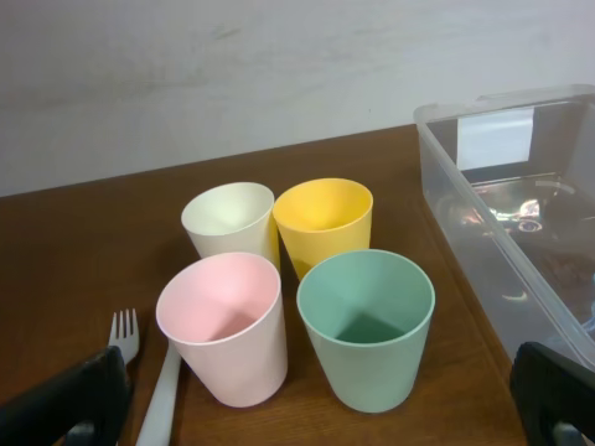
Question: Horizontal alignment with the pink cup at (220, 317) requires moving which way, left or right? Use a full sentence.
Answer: To bring the tool in line with the pink cup at (220, 317), nudge it left.

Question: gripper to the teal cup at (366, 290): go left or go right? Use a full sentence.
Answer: Compared with the jaws, the teal cup at (366, 290) is off to the right.

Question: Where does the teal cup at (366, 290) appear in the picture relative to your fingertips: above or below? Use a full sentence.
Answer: The teal cup at (366, 290) appears above the fingertips in the picture.

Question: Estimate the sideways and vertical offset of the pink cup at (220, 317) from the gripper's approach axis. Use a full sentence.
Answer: To line the gripper up with the pink cup at (220, 317) in its own frame, it should move 2.9 inches left and 4.5 inches down.

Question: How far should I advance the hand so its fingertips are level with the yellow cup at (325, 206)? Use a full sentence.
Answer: The gripper's remaining advance to be level with the yellow cup at (325, 206) is 9.8 inches.

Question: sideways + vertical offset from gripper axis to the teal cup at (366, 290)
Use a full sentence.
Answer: Aligning the claw with the teal cup at (366, 290) in the tool frame takes 1.1 inches right and 3.4 inches down.

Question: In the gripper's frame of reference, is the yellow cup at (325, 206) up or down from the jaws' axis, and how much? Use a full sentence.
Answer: The up/down offset of the yellow cup at (325, 206) from the tool axis, in the end effector's frame, is 2.6 inches down.

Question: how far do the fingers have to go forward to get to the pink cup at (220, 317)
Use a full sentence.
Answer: Measured along the approach axis, the fingertips are short of the pink cup at (220, 317) by 6.2 inches.

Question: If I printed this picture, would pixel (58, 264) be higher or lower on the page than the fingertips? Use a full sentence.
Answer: Pixel (58, 264) is higher in the picture.

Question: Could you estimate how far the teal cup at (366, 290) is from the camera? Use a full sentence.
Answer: The camera sees the teal cup at (366, 290) at a depth of 10.6 inches.

